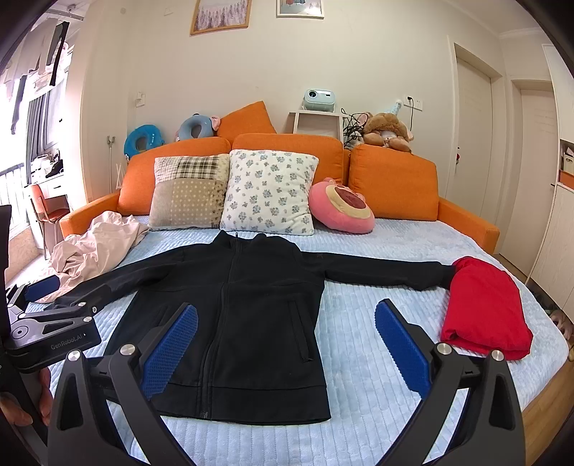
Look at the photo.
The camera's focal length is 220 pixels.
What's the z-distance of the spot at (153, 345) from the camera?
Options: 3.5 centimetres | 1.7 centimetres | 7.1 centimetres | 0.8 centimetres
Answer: 7.1 centimetres
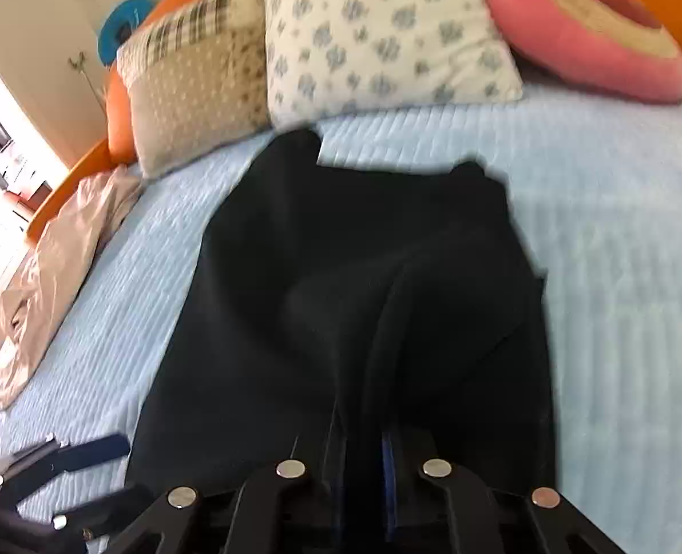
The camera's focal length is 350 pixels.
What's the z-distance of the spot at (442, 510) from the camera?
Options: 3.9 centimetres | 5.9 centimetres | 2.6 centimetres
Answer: 5.9 centimetres
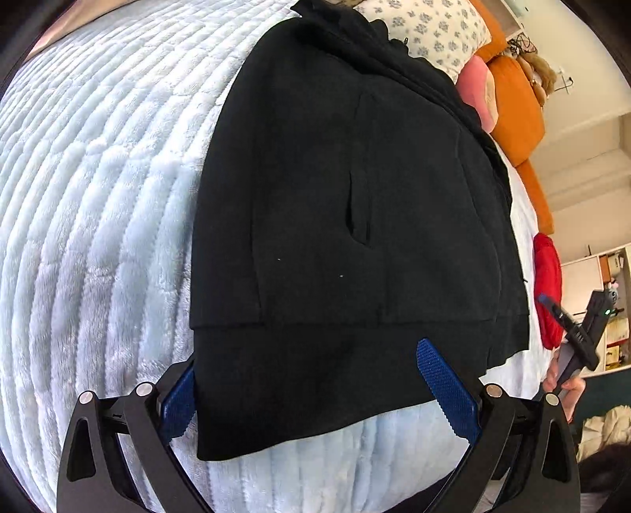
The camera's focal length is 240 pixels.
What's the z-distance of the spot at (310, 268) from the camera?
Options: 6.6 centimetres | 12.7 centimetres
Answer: 12.7 centimetres
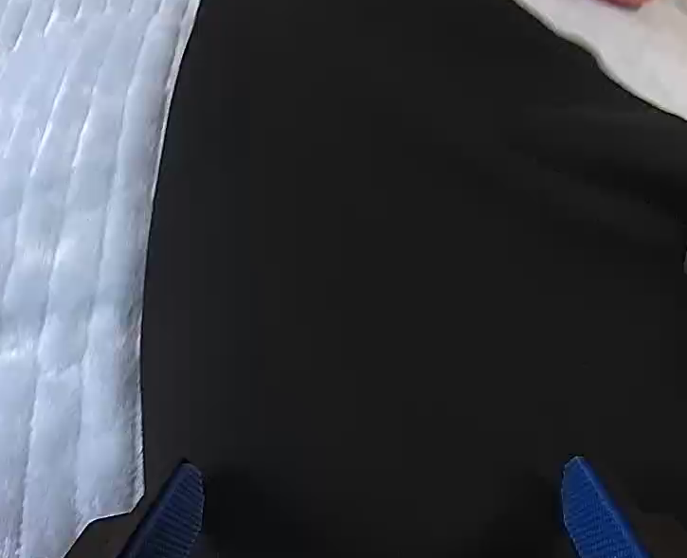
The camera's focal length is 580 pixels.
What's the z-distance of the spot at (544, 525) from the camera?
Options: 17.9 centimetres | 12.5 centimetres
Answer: 12.5 centimetres
